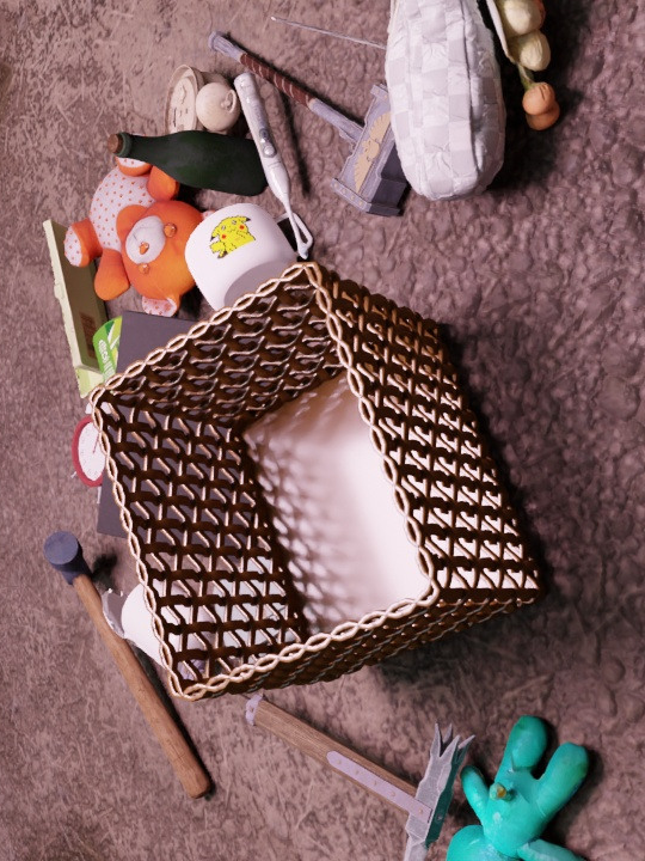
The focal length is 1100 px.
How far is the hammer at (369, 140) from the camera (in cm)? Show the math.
Edges: (221, 33), (378, 215)
Actual size across the view ~ 22.4 cm
Size in the image = sqrt((378 - 221)**2 + (215 - 33)**2) = 240 px
Distance from the camera = focal length * actual size / size in the image = 1100 * 22.4 / 240 = 102.7 cm
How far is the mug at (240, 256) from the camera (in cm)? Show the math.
Edges: (191, 276), (277, 223)
Actual size across the view ~ 9.6 cm
Size in the image = sqrt((277 - 191)**2 + (276 - 223)**2) = 101 px
Distance from the camera = focal length * actual size / size in the image = 1100 * 9.6 / 101 = 104.6 cm
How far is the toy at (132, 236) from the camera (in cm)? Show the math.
Edges: (178, 183), (100, 299)
Actual size across the view ~ 14.8 cm
Size in the image = sqrt((178 - 100)**2 + (299 - 183)**2) = 140 px
Distance from the camera = focal length * actual size / size in the image = 1100 * 14.8 / 140 = 116.3 cm
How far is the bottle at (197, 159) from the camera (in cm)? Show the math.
Edges: (109, 146), (264, 170)
Actual size across the view ~ 14.9 cm
Size in the image = sqrt((264 - 109)**2 + (170 - 146)**2) = 157 px
Distance from the camera = focal length * actual size / size in the image = 1100 * 14.9 / 157 = 104.4 cm
